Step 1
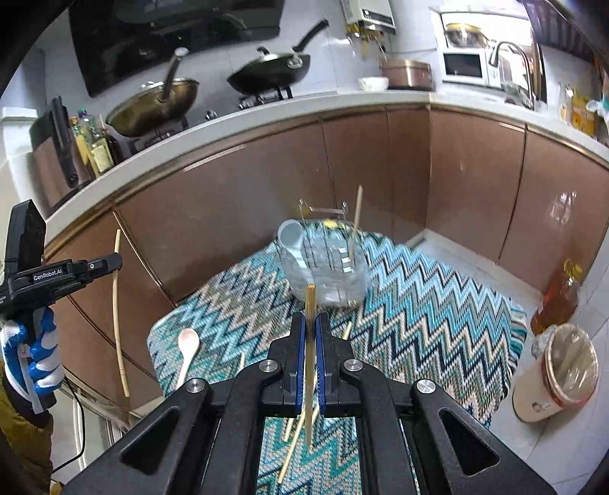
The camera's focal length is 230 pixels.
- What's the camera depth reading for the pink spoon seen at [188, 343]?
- Approx. 383 millimeters
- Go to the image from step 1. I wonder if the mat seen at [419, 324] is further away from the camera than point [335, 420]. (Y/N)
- Y
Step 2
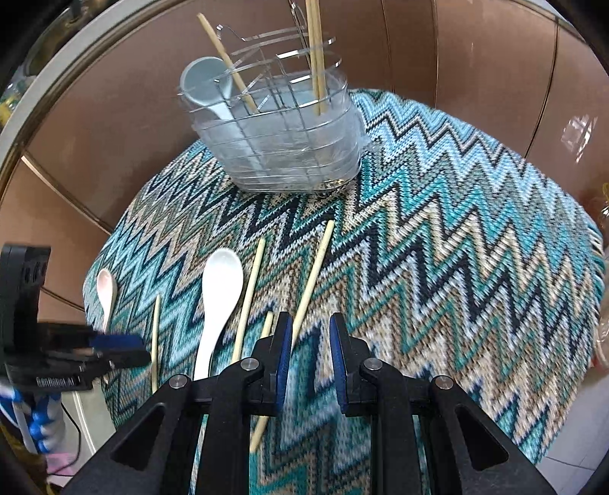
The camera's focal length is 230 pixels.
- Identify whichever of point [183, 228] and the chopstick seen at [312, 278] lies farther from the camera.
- Point [183, 228]
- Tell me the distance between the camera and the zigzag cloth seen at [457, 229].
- Approx. 167 millimeters
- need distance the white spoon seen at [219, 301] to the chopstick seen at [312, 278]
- Approx. 79 millimeters
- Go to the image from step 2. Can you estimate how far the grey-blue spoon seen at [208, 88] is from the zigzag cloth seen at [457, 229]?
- Approx. 256 millimeters
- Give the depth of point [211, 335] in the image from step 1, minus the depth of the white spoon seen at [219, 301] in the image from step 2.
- 230 millimeters
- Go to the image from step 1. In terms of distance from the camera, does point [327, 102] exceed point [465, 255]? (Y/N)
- N
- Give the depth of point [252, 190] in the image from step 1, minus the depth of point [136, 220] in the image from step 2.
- 267 millimeters
